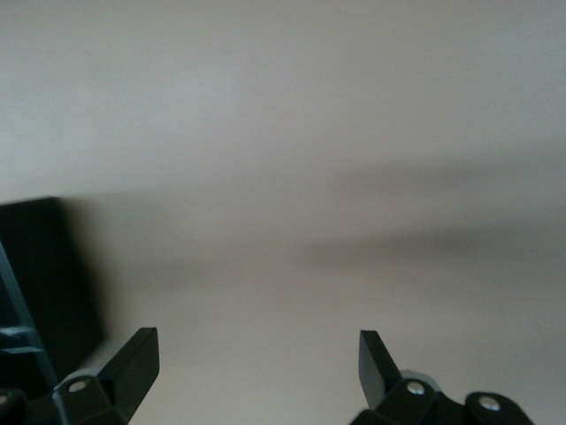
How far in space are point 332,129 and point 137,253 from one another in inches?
11.34

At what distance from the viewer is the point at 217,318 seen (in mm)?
441

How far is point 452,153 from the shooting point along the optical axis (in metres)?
0.354

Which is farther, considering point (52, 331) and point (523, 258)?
point (52, 331)

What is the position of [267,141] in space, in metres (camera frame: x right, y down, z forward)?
(-0.020, -0.080, 0.379)

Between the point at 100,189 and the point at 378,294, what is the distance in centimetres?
36.4

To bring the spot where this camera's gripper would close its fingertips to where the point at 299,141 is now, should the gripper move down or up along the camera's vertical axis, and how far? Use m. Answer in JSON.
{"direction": "up", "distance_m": 0.139}

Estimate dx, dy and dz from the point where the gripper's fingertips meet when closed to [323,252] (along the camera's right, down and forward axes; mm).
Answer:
(55, -14, 236)

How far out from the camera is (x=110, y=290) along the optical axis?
1.502 feet

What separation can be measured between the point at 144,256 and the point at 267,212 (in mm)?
175

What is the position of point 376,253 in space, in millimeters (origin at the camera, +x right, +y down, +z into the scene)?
(104, 45, 391)

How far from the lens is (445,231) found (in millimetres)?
373

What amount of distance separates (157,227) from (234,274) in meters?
0.112

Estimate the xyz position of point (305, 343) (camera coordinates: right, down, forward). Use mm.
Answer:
(26, 163, 432)

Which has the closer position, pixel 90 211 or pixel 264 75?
pixel 264 75

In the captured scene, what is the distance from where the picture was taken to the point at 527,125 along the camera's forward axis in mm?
337

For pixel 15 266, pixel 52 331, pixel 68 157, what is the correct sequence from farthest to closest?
1. pixel 68 157
2. pixel 52 331
3. pixel 15 266

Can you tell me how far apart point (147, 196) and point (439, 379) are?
0.423 meters

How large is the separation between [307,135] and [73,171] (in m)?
0.295

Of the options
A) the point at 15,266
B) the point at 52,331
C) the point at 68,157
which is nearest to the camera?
the point at 15,266

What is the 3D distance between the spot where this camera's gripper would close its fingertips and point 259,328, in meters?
0.286

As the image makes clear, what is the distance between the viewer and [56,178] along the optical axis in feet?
1.411

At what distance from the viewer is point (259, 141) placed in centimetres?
38.0

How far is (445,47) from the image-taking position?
1.088 feet

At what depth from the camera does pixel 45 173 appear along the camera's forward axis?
0.431 metres

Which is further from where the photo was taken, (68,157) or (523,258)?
(68,157)

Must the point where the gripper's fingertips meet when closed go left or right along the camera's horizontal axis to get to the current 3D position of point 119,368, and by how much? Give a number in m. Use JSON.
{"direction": "left", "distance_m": 0.046}
